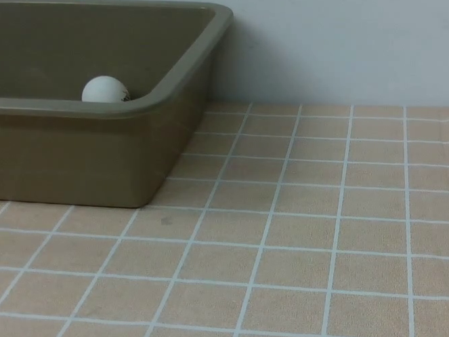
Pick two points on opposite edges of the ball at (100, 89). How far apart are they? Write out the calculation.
Physical span ≈ 3.7 cm
Endpoints: (83, 89), (126, 89)
Span in pixels = 126 − 83 = 43 px
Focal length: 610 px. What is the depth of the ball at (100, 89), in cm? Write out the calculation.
Distance from the camera = focal length × physical span / span in pixels = 610 × 3.7 / 43 = 52.5 cm
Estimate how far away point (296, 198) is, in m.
0.450
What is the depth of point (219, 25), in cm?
48.9
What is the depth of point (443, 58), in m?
0.549
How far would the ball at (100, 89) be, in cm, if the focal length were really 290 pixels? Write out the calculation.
Distance from the camera = focal length × physical span / span in pixels = 290 × 3.7 / 43 = 25.0 cm
